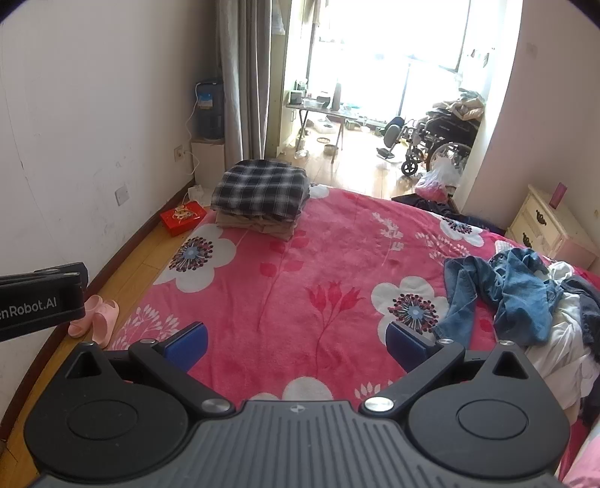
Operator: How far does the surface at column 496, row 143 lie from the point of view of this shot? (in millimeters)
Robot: 1344 millimeters or so.
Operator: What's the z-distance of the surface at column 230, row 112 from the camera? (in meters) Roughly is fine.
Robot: The depth is 1.43 meters.
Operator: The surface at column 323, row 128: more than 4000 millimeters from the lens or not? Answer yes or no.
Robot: no
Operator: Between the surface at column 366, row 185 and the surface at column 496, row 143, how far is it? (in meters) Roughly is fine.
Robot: About 1.06 meters apart.
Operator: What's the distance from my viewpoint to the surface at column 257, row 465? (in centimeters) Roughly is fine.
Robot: Depth: 4 centimeters.
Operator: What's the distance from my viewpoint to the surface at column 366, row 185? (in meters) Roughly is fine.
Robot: It's about 2.08 meters away.
